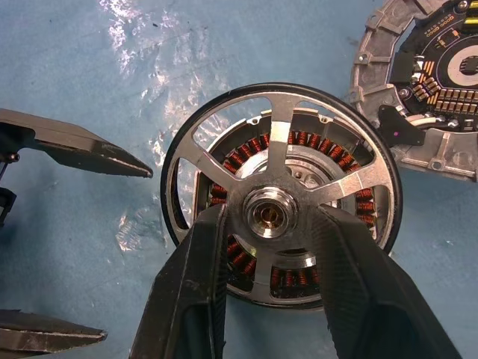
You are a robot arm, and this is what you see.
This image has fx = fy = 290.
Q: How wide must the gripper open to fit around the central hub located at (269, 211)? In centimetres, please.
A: About 1.7 centimetres.
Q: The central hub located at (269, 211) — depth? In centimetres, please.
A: 9.8 centimetres from the camera.
